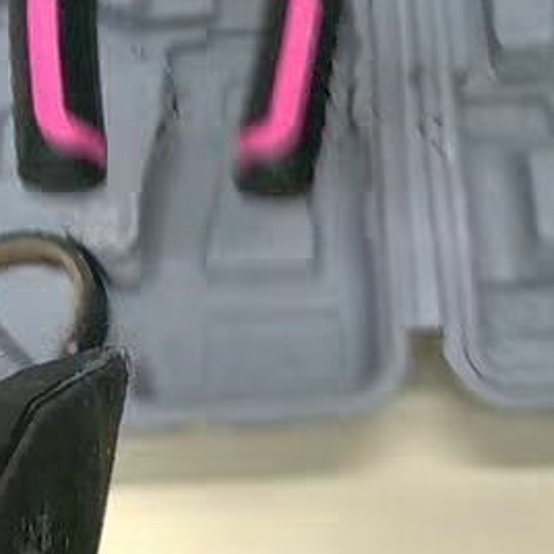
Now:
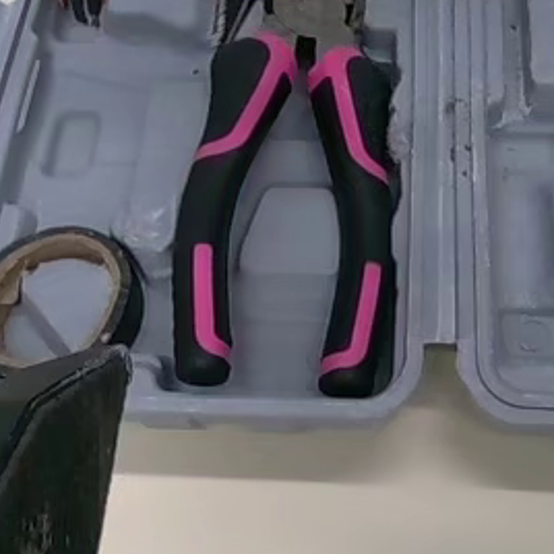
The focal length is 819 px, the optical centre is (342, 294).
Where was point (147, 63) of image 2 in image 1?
hidden
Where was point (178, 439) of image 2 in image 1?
[160, 445]
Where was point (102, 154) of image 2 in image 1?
hidden
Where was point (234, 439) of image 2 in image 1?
[218, 440]
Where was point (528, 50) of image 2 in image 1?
[490, 11]
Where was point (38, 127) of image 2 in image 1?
out of view
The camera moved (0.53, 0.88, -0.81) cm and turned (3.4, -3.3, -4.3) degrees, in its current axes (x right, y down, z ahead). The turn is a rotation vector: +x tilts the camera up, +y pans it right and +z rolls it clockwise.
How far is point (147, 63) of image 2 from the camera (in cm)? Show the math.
Match in image 1: hidden, so can't triangulate
Estimated depth ≈ 24.1 cm
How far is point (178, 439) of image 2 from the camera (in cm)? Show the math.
Match in image 1: (160, 445)
Lens distortion: small
With the camera's turn undone = (160, 445) rotated by (-3.4, 3.3, 4.3) degrees = (194, 481)
Parallax in y = 481 - 439 = 42 px
Pixels from centre = 481 - 294 = 187 px
Depth = (focal length * move down - pixels from centre * move ahead) / parallax = (819 * 0.88 - 187 * (-0.81)) / 42 = (720.72 - (-151.47)) / 42 = 872.19 / 42 = 20.8 cm
